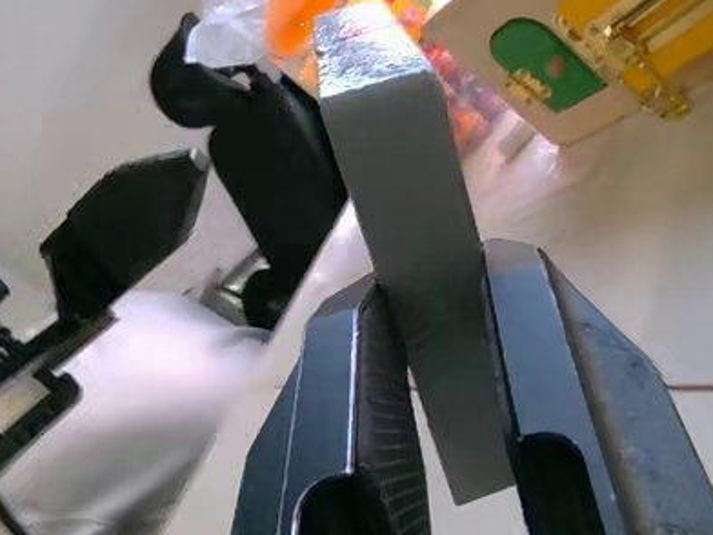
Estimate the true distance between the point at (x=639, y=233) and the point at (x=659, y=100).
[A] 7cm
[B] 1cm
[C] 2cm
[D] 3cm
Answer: A
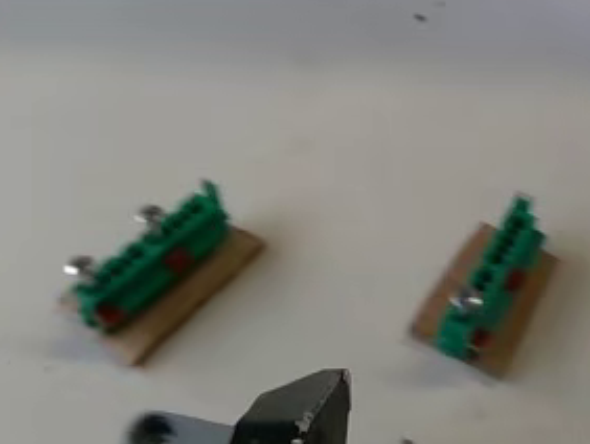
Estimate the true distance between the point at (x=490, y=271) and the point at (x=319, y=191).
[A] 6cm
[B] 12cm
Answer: A
